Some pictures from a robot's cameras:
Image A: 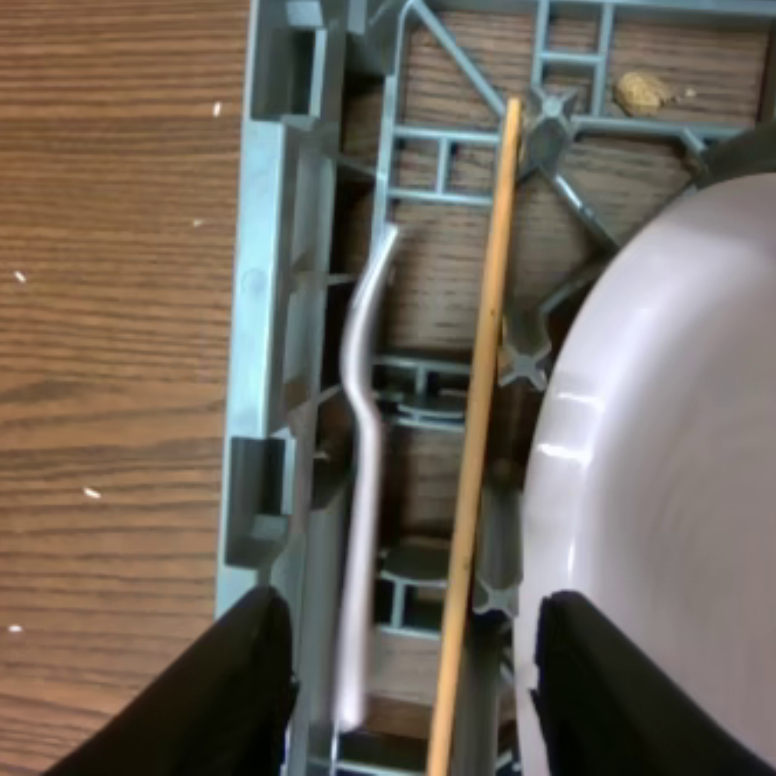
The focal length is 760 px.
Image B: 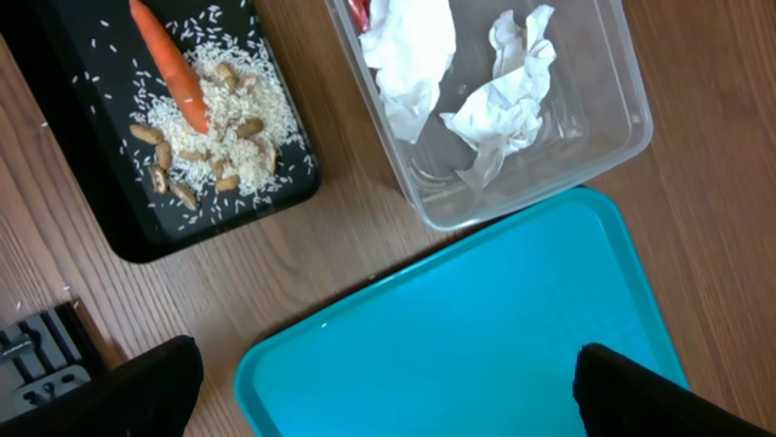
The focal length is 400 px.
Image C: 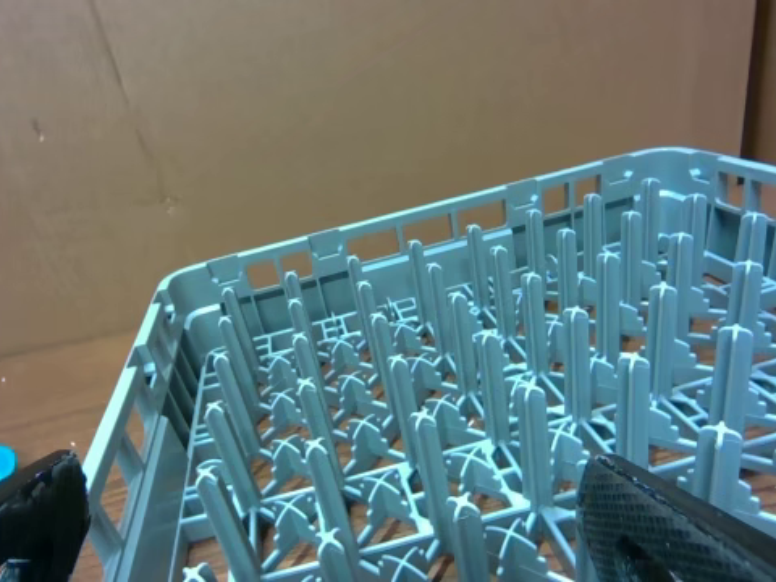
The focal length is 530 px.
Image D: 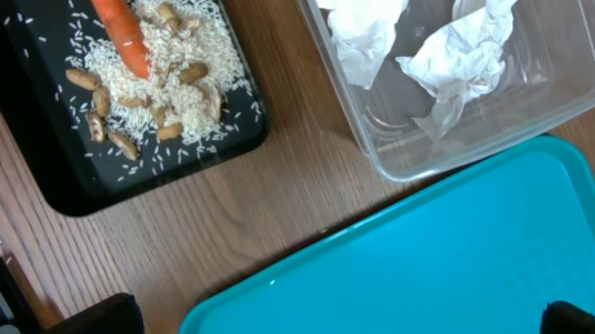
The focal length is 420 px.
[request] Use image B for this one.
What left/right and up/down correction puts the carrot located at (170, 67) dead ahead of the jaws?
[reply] left 18.1 cm; up 4.4 cm
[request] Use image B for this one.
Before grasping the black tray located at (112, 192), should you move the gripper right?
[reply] no
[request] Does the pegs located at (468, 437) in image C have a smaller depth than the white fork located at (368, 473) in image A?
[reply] no
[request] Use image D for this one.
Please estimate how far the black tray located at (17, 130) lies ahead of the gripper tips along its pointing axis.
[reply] 23.1 cm
